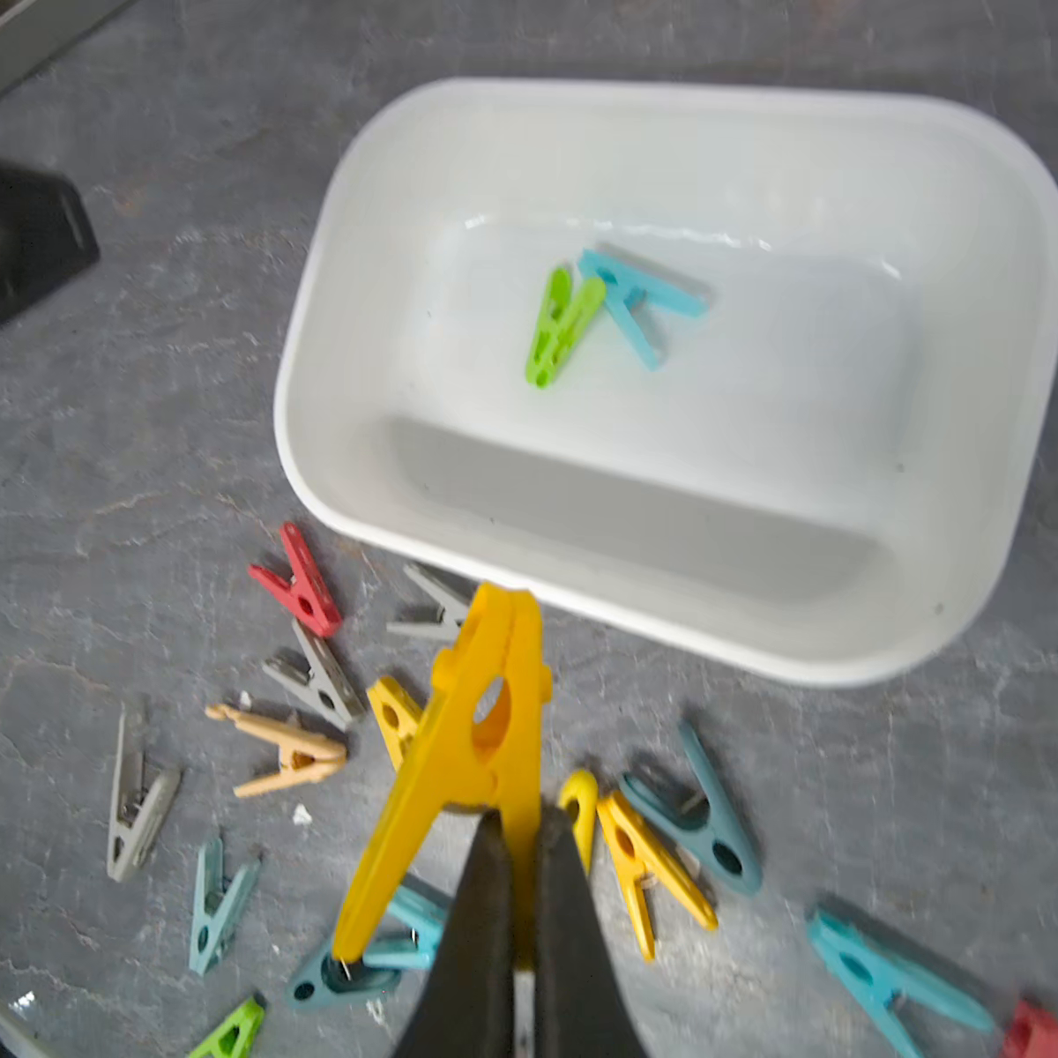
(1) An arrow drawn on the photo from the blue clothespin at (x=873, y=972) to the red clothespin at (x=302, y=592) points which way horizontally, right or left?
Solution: left
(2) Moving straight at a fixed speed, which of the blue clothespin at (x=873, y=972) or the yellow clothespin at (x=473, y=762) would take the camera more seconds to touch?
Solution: the blue clothespin
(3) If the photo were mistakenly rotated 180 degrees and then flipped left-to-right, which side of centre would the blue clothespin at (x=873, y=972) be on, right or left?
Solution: right
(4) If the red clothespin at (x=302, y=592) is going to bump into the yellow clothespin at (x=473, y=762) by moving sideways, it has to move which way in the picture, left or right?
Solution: right
